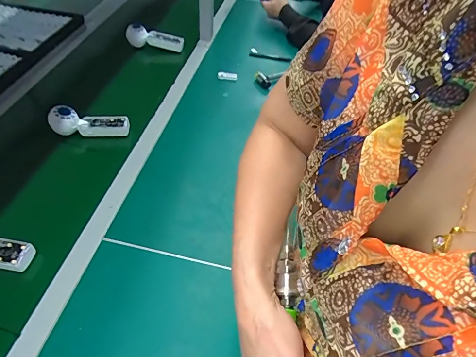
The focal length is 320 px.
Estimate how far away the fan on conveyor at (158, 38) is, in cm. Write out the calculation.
Opposite edges: (125, 32), (182, 49)
Physical size ≈ 18.7 cm
Size in the image = sqrt((182 - 125)^2 + (49 - 32)^2) = 59 px
Depth = focal length * physical size / size in the image = 320 * 18.7 / 59 = 101.4 cm
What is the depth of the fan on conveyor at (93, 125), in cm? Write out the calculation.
Opposite edges: (47, 117), (129, 132)
Physical size ≈ 19.4 cm
Size in the image = sqrt((129 - 47)^2 + (132 - 117)^2) = 83 px
Depth = focal length * physical size / size in the image = 320 * 19.4 / 83 = 74.8 cm
